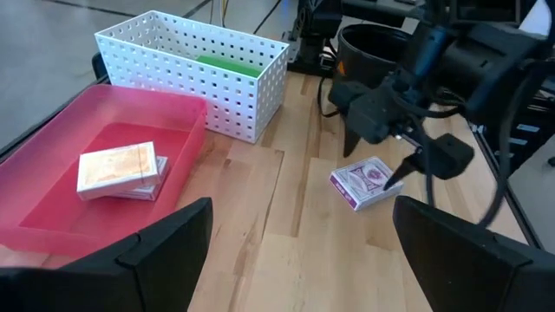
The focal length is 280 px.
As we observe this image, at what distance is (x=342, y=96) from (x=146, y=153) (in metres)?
0.274

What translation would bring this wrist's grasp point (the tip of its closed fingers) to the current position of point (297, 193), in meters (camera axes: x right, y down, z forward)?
(0.016, 0.032, 0.301)

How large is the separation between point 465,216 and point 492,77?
10.28 inches

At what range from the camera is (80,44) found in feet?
8.039

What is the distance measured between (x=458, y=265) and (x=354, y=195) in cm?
32.5

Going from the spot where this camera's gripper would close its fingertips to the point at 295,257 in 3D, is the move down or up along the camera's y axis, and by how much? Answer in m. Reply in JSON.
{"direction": "down", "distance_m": 0.101}

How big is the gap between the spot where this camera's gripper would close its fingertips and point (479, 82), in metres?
0.219

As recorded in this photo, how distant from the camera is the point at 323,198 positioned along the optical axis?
1.342 feet

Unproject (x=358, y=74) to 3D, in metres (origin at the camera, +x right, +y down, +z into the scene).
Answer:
(0.137, -0.145, 0.486)

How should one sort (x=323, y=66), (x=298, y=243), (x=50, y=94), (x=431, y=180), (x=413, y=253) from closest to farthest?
(x=413, y=253)
(x=431, y=180)
(x=298, y=243)
(x=323, y=66)
(x=50, y=94)

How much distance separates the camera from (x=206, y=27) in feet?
1.690

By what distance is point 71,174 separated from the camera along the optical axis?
15.33 inches

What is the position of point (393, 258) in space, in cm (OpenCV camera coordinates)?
(14.2, 12.6, 35.1)

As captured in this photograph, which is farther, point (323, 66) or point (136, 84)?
point (323, 66)

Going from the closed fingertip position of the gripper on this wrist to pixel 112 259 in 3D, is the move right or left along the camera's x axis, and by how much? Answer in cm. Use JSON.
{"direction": "left", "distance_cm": 4.6}

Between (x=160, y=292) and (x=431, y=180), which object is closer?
(x=160, y=292)

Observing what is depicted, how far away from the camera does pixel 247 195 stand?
39.9cm

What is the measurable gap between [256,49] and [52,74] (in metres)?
2.331

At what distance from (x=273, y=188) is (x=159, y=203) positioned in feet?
0.534

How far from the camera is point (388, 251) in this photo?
35.7cm

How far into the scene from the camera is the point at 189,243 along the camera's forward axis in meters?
0.084

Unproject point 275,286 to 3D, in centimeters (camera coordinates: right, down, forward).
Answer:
(-0.5, 14.3, 31.2)

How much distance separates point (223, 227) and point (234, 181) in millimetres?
78

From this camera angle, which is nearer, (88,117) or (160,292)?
(160,292)

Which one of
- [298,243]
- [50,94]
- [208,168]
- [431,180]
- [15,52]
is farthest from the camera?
[15,52]

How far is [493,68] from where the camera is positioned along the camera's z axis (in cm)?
22.7

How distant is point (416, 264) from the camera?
9.2 cm
